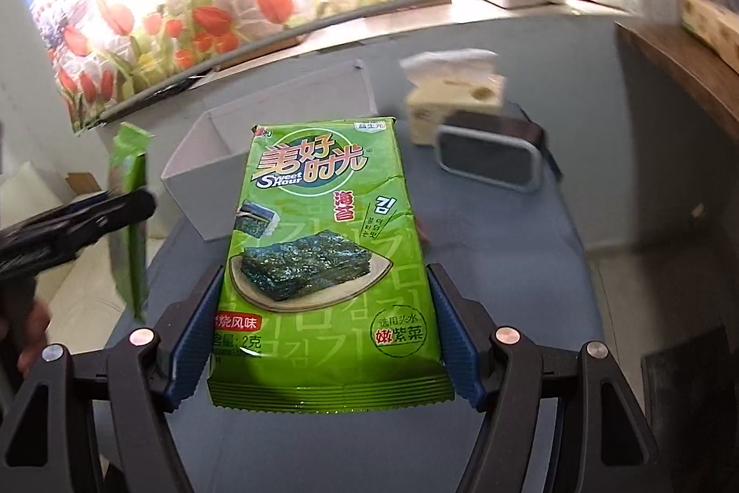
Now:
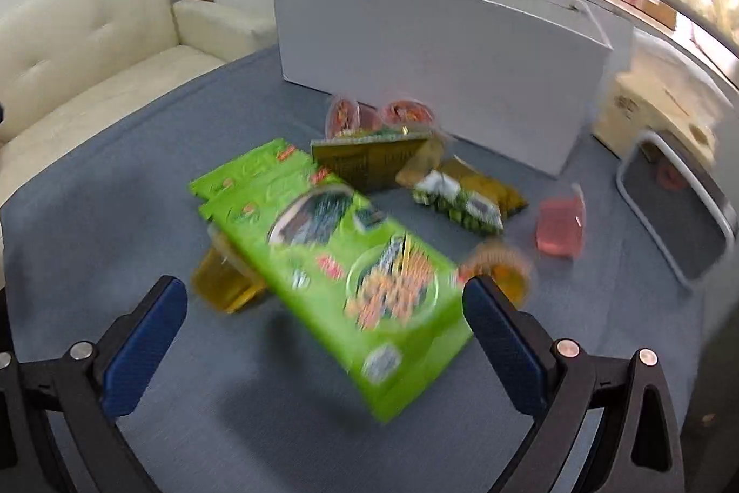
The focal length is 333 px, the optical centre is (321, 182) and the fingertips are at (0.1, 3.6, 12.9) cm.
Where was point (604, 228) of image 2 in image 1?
[443, 202]
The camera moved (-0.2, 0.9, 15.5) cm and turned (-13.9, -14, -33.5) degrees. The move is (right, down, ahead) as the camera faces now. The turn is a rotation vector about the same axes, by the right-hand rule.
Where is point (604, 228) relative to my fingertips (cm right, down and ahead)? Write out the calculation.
In image 1: (443, 202)
Lens distortion: too large to triangulate
Estimated depth ≈ 18.2 cm
Right of the camera ≈ 21.3 cm
Down from the camera ≈ 3.5 cm
From the fingertips = (right, down, depth) - fingertips = (21.3, 3.5, 18.2) - (0.1, 3.6, 12.9) = (21.2, -0.1, 5.3) cm
Would closing now pinch that exact spot? no
